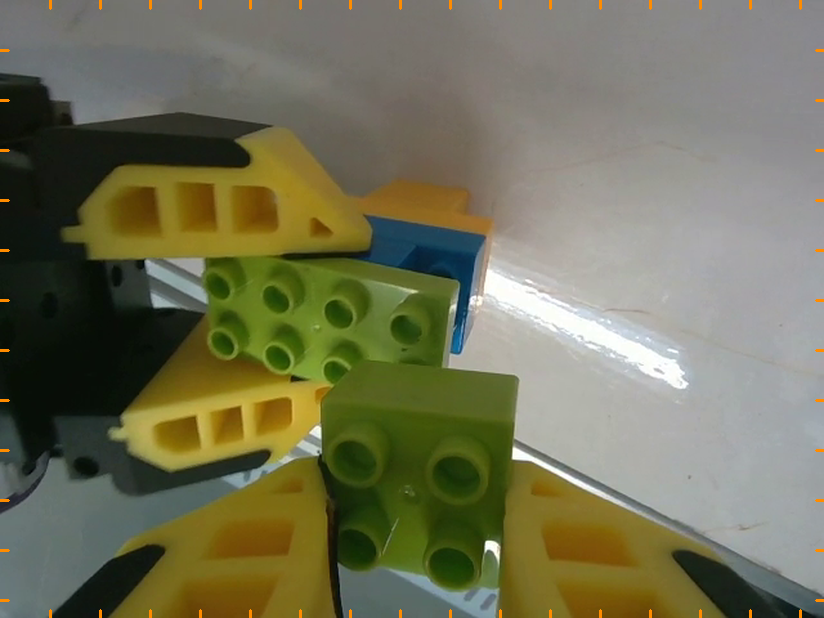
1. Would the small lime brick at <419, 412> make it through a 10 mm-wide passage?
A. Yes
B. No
B.
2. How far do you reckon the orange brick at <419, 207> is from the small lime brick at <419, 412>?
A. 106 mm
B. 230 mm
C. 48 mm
A.
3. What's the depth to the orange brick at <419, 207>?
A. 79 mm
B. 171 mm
B.
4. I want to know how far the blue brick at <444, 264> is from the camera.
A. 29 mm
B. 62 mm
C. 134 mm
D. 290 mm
C.
